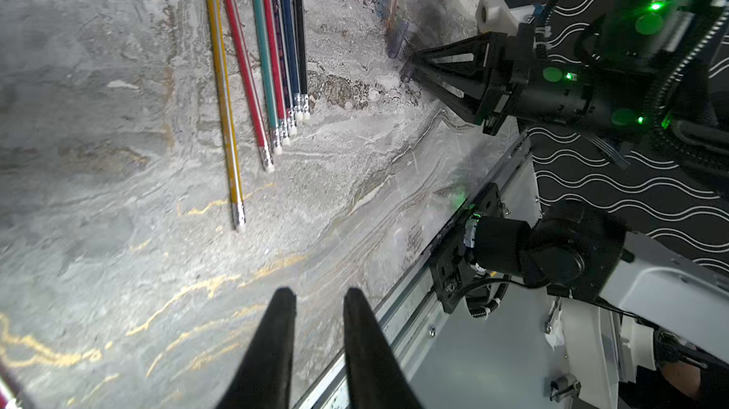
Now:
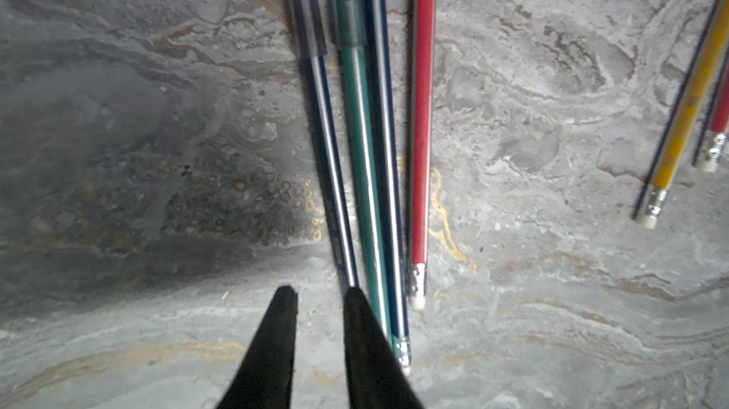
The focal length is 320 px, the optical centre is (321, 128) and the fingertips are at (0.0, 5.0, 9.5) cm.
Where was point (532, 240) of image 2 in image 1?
[150, 297]
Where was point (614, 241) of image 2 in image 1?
[231, 251]
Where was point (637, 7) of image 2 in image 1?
[148, 100]
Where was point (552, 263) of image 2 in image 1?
[181, 301]
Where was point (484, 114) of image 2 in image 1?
[28, 242]
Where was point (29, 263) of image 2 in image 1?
out of view
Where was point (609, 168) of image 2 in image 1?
[194, 209]
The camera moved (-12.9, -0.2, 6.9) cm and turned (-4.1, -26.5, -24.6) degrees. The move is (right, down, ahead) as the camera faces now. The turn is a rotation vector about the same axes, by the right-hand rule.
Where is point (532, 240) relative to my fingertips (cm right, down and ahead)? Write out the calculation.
In image 1: (150, 297)
Lens distortion: small
With the camera's turn undone = (150, 297) rotated by (4.1, 26.5, 24.6) degrees = (271, 204)
Parallax in x = 271 − 532 = -261 px
Pixels from centre = 271 − 321 = -50 px
Depth = (focal length × move right − pixels from centre × move ahead) ÷ parallax = (320 × (-12.9) − (-50) × 6.9) ÷ (-261) = (-4128 − (-345)) ÷ (-261) = -3783 ÷ (-261) = 14.5 cm
Right of the camera ≈ 9.6 cm
Down from the camera ≈ 4.8 cm
Offset = (right, down, depth) − fingertips = (9.6, 4.8, 14.5) − (0.0, 5.0, 9.5) = (9.6, -0.2, 5.0) cm
Between the fingers? no
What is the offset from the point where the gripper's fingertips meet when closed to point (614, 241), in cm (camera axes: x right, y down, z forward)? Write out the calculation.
In image 1: (231, 251)
Lens distortion: small
With the camera's turn undone = (231, 251) rotated by (4.1, 26.5, 24.6) degrees = (342, 206)
Parallax in x = 342 − 614 = -272 px
Pixels from centre = 342 − 321 = 21 px
Depth = (focal length × move right − pixels from centre × move ahead) ÷ parallax = (320 × (-12.9) − 21 × 6.9) ÷ (-272) = (-4128 − 144.9) ÷ (-272) = -4272.9 ÷ (-272) = 15.7 cm
Right of the camera ≈ 14.4 cm
Down from the camera ≈ 5.2 cm
Offset = (right, down, depth) − fingertips = (14.4, 5.2, 15.7) − (0.0, 5.0, 9.5) = (14.4, 0.2, 6.2) cm
Between the fingers? no
